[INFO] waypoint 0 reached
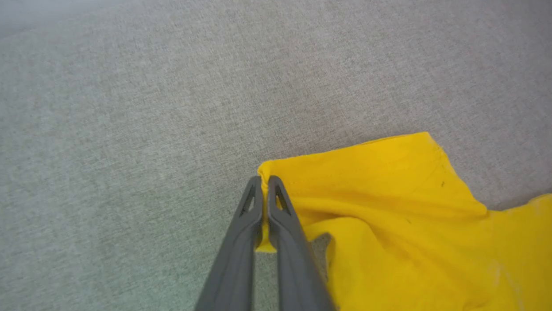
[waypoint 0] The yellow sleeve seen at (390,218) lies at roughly 12.8 centimeters from the camera.
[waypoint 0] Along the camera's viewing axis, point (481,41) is 18.9 centimeters out.
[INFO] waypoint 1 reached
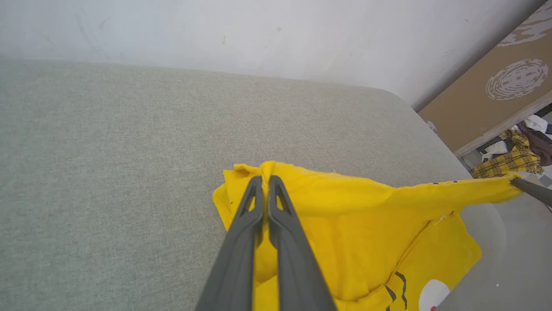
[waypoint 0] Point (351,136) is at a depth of 14.4 centimeters.
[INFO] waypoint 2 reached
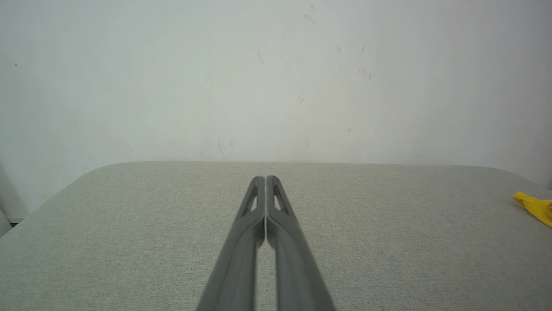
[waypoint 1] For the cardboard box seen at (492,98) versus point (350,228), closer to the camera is point (350,228).
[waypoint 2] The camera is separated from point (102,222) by 31.4 centimeters.
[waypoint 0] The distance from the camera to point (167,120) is 12.9 centimeters.
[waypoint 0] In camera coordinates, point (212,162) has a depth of 12.7 centimeters.
